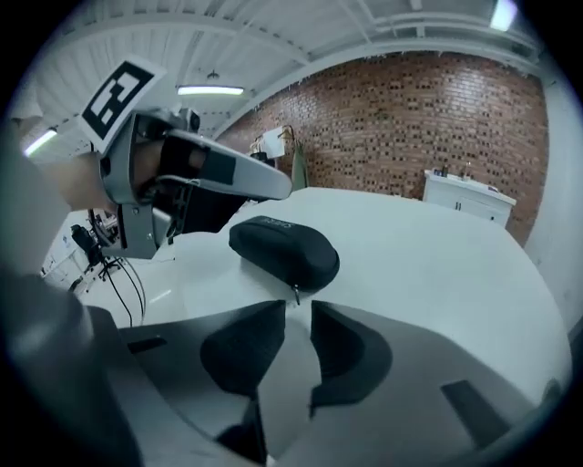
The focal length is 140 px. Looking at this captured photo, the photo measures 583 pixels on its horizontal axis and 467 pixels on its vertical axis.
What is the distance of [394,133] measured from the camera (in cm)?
121.7

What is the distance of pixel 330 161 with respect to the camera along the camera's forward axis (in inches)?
78.51

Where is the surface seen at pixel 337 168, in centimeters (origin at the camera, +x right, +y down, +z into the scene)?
(68.8, -102.9, 196.4)

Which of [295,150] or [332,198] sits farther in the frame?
[295,150]

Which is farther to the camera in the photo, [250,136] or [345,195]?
[250,136]

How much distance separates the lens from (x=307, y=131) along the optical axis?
199.2 cm

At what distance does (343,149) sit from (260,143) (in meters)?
1.40

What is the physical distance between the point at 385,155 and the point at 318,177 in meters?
1.12

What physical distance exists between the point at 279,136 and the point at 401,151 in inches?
65.67

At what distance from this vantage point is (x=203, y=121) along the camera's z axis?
310.9cm

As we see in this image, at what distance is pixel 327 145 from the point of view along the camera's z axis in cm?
189.4

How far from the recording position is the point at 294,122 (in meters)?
2.05

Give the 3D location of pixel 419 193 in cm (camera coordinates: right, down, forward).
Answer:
(156.3, -50.7, 131.8)

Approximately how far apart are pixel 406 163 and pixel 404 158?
0.07m

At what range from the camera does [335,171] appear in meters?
2.01

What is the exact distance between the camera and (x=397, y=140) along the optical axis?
48.80 inches

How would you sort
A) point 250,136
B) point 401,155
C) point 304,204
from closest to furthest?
point 304,204 < point 401,155 < point 250,136

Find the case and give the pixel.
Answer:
(282, 252)
